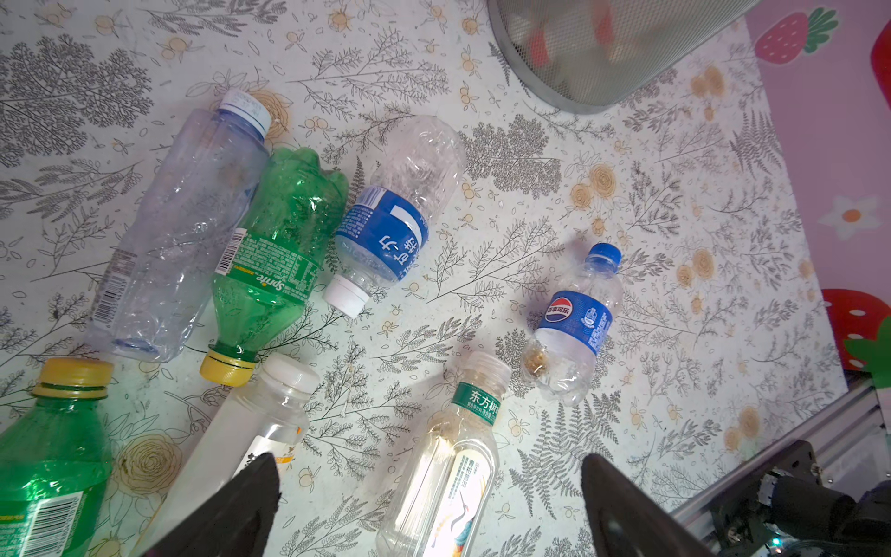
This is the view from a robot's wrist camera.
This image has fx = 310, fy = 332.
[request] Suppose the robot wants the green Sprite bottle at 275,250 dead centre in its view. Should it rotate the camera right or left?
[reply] left
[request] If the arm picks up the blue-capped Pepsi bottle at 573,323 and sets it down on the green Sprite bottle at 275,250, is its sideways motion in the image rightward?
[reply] no
